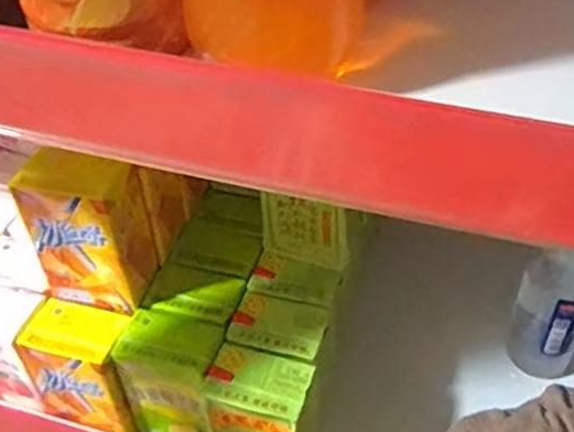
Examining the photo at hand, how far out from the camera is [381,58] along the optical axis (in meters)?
0.252

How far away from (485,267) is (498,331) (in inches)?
2.09

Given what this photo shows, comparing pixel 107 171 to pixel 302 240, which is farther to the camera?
pixel 302 240

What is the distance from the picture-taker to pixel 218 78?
0.717 ft

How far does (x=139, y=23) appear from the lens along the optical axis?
0.771 feet

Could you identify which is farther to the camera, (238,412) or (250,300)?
(250,300)

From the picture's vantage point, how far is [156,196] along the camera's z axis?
18.77 inches

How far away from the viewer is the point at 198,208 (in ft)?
1.758

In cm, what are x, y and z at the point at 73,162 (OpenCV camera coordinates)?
(-13.0, -3.3, 41.9)

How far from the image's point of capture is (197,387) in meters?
0.439

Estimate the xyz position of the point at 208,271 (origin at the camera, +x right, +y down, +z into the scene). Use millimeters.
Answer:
(-56, 40, 494)

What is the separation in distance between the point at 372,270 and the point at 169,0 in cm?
40.1

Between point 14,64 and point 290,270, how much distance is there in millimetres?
286

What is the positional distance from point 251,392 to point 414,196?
0.826 feet

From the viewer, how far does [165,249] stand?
1.647 feet

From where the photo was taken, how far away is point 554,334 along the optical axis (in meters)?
0.486

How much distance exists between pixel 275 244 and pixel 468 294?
0.594 feet

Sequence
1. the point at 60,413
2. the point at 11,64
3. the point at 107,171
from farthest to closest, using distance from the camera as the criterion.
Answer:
the point at 60,413 → the point at 107,171 → the point at 11,64

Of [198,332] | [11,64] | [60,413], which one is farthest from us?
[60,413]

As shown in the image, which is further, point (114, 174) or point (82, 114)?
point (114, 174)

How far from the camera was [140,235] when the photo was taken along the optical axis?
465 millimetres

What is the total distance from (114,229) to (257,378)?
0.131m

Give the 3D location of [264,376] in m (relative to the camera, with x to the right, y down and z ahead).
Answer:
(-0.013, 0.101, 0.438)
